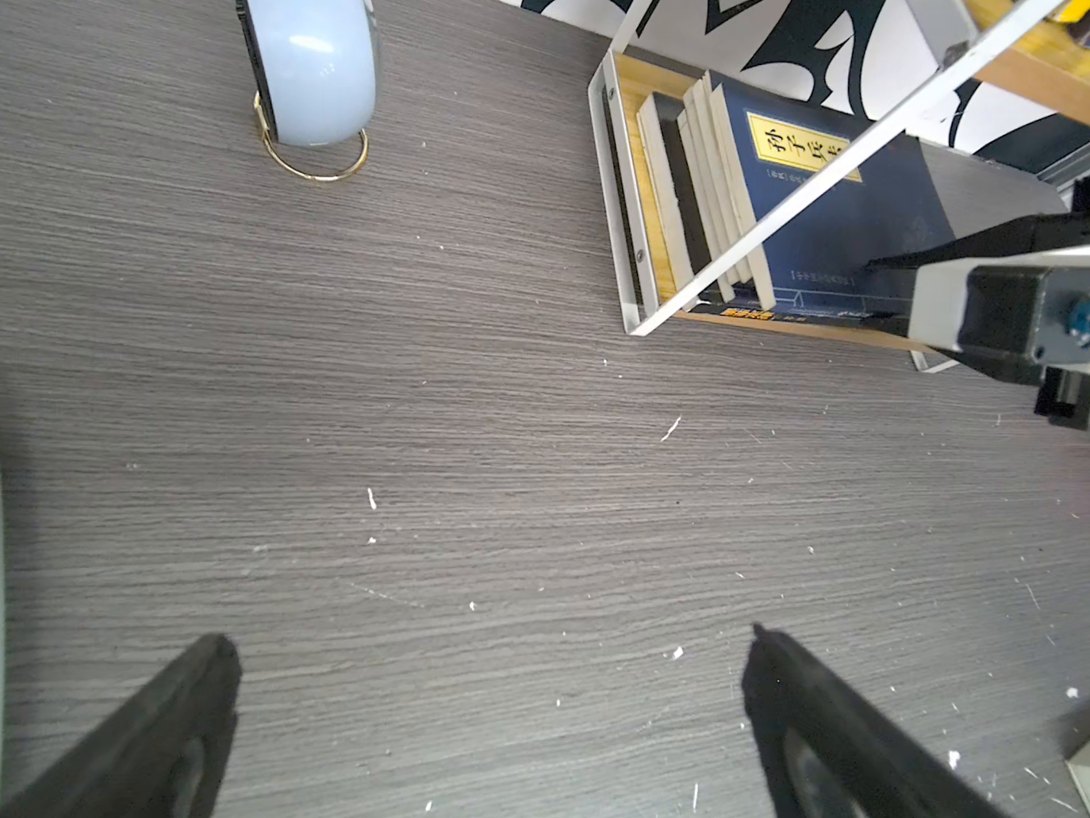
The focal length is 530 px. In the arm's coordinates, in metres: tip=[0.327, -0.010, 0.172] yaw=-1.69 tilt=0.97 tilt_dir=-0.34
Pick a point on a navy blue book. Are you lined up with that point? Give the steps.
Navy blue book: at (837, 231)
Spot straight below the gripper: (368, 659)
Gap right in the image: about 0.241 m
Gap up in the image: about 0.209 m
Image right, in the arm's axes = (cos(yaw), sin(yaw)) = (cos(-1.69), sin(-1.69)) = (-0.119, -0.993)
Image up, in the arm's axes = (-sin(yaw), cos(yaw)) = (0.993, -0.119)
Move = gap right * image right + gap up * image up = 0.241 * (-0.119, -0.993) + 0.209 * (0.993, -0.119) = (0.179, -0.264) m
New position = tip + move = (0.327, -0.010) + (0.179, -0.264) = (0.506, -0.274) m
Length of the move = sqrt(0.179^2 + (-0.264)^2) = 0.319 m
Lined up (within 0.02 m)? 0.319 >= 0.02, so no
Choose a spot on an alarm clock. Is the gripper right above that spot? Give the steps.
Alarm clock: at (311, 48)
Spot straight below the gripper: (368, 659)
Gap right in the image: about -0.058 m
Gap up in the image: about 0.226 m
Image right, in the arm's axes = (cos(yaw), sin(yaw)) = (cos(-1.69), sin(-1.69)) = (-0.119, -0.993)
Image up, in the arm's axes = (-sin(yaw), cos(yaw)) = (0.993, -0.119)
Move = gap right * image right + gap up * image up = -0.058 * (-0.119, -0.993) + 0.226 * (0.993, -0.119) = (0.231, 0.031) m
New position = tip + move = (0.327, -0.010) + (0.231, 0.031) = (0.558, 0.021) m
Length of the move = sqrt(0.231^2 + 0.031^2) = 0.233 m
Lined up (within 0.02 m)? 0.233 >= 0.02, so no
